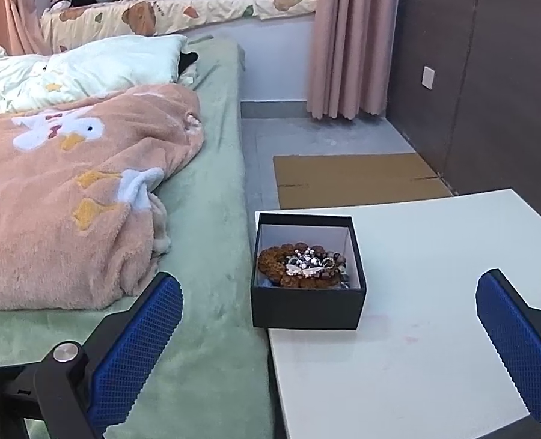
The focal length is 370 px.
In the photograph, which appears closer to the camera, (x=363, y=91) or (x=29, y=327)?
(x=29, y=327)

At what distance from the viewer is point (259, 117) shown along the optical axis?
6.604ft

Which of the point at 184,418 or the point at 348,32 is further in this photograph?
the point at 348,32

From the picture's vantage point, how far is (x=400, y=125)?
71.71 inches

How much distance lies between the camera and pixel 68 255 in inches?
14.32

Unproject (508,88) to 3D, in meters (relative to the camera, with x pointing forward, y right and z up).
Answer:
(0.951, 0.755, 0.407)

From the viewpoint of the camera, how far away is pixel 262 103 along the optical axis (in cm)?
196.5

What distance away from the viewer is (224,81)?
1.076 m

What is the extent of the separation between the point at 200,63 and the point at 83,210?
986mm

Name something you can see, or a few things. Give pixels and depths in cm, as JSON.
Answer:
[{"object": "black square box", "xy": [308, 307], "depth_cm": 34.4}, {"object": "bed", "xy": [26, 319], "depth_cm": 35.2}, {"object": "white table", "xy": [448, 345], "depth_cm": 33.5}, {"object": "pink flowered blanket", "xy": [26, 200], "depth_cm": 40.0}]

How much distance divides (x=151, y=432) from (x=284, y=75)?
1.885 meters

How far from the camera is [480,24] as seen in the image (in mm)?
1020

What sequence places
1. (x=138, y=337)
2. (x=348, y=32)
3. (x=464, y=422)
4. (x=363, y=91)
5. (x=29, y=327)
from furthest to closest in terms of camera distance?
(x=363, y=91), (x=348, y=32), (x=29, y=327), (x=464, y=422), (x=138, y=337)

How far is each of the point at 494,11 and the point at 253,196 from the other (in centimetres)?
110.7

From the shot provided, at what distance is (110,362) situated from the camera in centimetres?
7.6

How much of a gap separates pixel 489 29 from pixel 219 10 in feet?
4.226

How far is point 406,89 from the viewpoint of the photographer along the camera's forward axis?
1710mm

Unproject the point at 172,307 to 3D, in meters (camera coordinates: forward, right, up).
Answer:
(0.112, -0.031, -0.028)
